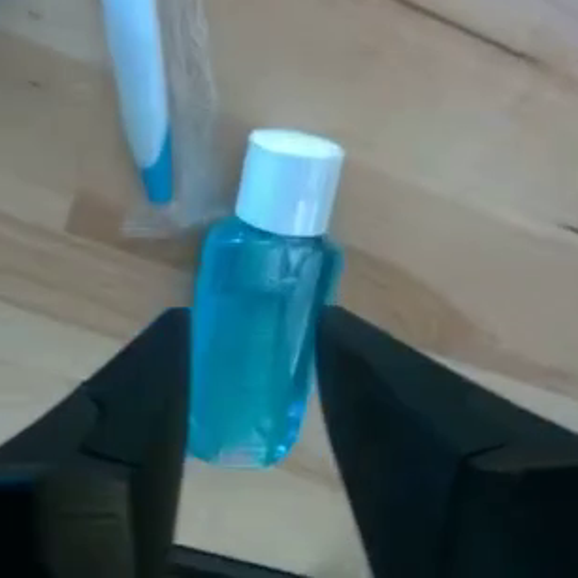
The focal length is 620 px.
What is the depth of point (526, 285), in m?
0.178
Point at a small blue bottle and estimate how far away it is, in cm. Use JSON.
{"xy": [270, 270], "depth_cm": 14.0}
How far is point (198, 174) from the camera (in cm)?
16.2
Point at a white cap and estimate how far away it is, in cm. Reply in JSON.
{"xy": [294, 160], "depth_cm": 13.4}
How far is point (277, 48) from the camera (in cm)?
15.1
